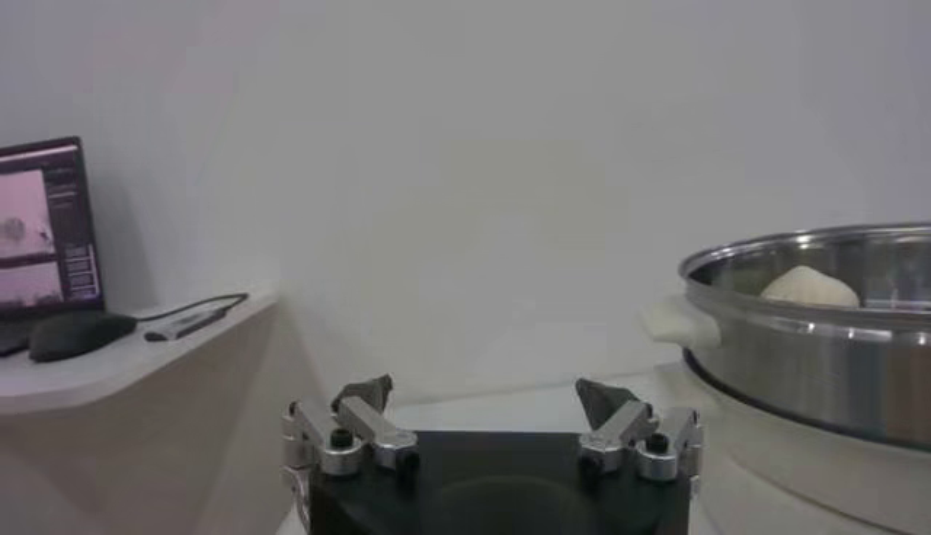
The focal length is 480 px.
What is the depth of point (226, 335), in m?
0.749
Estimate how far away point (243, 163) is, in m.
0.706
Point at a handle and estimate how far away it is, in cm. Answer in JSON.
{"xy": [677, 323], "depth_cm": 35.1}
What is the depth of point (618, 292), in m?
0.693
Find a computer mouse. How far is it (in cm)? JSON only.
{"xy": [73, 333], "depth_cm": 50.0}
